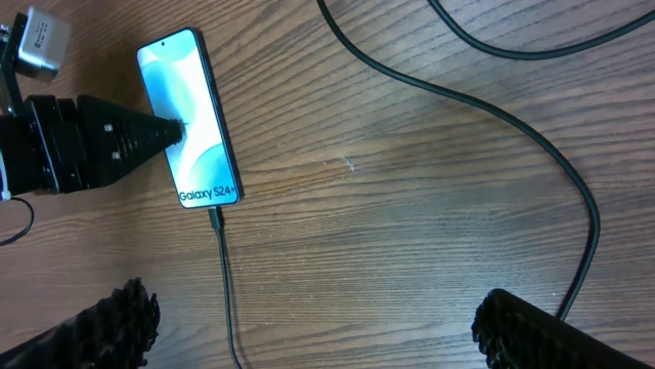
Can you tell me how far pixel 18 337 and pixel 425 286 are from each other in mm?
689

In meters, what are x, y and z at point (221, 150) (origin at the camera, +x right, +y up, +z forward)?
(-0.093, 0.030, 0.300)

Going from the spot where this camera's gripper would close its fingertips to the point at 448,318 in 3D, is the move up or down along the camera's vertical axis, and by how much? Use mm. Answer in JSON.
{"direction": "down", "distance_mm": 76}

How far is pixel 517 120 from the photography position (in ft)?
0.706

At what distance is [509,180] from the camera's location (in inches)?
9.05

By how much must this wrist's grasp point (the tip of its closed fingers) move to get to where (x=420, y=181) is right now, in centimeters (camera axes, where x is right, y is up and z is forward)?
(7.3, 3.6, 15.7)

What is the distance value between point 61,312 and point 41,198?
0.597 feet

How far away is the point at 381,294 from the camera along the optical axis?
289 millimetres

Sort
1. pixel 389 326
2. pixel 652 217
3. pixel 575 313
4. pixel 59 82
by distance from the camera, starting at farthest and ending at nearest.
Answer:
pixel 59 82
pixel 389 326
pixel 575 313
pixel 652 217

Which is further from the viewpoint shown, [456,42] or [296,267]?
[296,267]

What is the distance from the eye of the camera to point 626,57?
191mm

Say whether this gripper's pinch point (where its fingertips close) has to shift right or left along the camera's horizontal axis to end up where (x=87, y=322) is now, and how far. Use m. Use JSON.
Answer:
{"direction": "left", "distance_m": 0.050}

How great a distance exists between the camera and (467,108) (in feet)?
0.746

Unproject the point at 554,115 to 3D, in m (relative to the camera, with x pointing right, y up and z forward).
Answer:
(0.147, 0.043, 0.211)

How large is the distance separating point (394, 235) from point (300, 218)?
0.084 m

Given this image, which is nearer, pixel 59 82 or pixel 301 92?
pixel 301 92

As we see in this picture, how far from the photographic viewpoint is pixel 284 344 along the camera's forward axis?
345mm

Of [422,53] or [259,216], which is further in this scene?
[259,216]

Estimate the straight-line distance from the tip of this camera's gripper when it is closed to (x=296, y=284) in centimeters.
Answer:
23.4

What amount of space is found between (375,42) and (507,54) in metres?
0.087

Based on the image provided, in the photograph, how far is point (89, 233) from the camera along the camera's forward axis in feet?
1.358

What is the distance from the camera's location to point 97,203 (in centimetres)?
39.3

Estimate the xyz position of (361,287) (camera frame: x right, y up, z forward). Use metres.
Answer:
(0.033, -0.092, 0.294)

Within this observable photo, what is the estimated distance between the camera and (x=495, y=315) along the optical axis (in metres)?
0.089

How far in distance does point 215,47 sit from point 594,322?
14.20 inches

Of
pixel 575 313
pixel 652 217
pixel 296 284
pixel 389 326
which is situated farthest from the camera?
pixel 296 284

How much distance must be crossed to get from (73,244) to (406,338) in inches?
16.99
